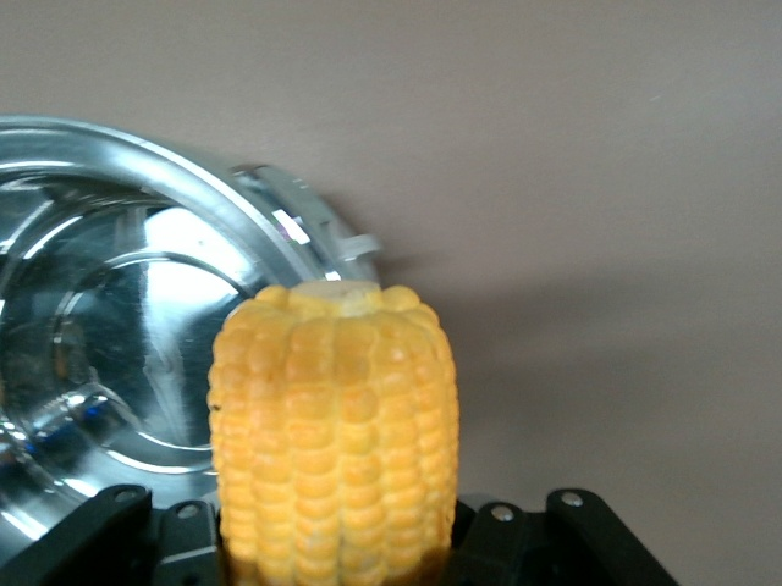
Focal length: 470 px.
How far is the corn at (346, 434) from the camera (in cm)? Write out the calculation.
Actual size ≈ 5.6 cm
Opposite edges: (211, 434), (457, 434)
Apparent size = 457 − 211 = 246 px
Distance from the camera = focal length × actual size ÷ apparent size = 470 × 5.6 ÷ 246 = 10.7 cm
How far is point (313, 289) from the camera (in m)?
0.112
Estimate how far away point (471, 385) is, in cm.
32.0
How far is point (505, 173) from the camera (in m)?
0.301
